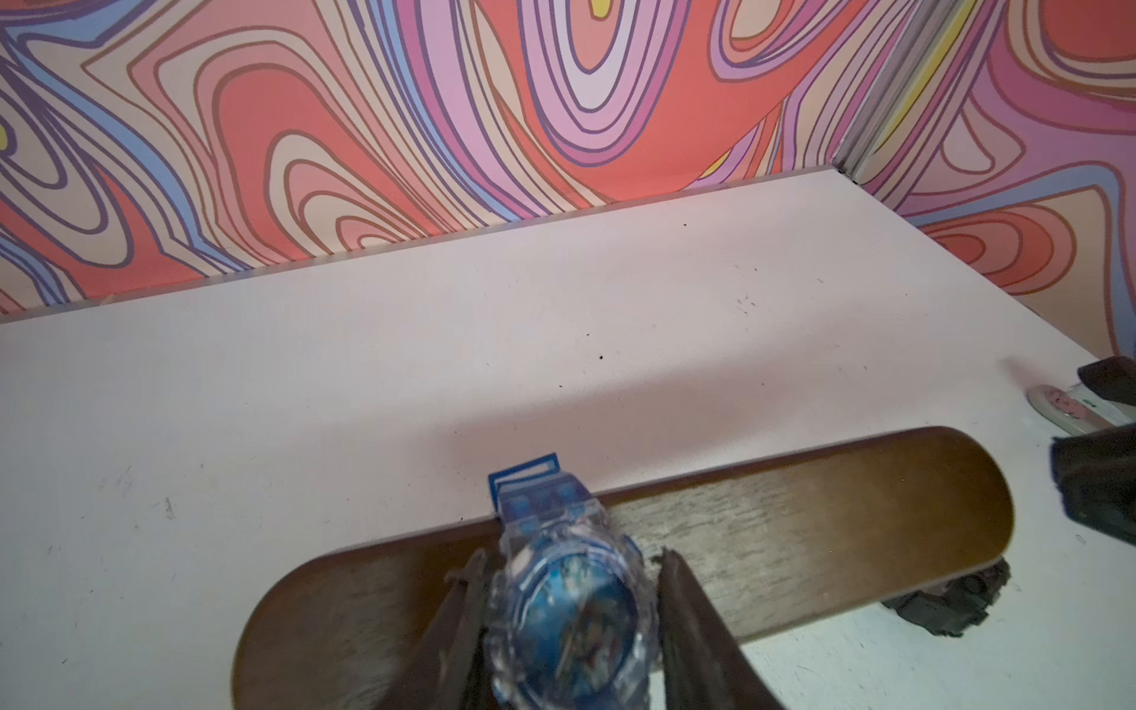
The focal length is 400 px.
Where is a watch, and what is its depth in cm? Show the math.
Position in the image: (574, 617)
Edge pixels: (493, 581), (650, 581)
Span in pixels = 650 − 493 = 157 px
Physical span ≈ 3.4 cm
Depth = focal length × physical span ÷ span in pixels = 400 × 3.4 ÷ 157 = 8.7 cm
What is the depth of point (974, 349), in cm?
39.8
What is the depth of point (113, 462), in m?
0.276
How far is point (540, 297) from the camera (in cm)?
40.3
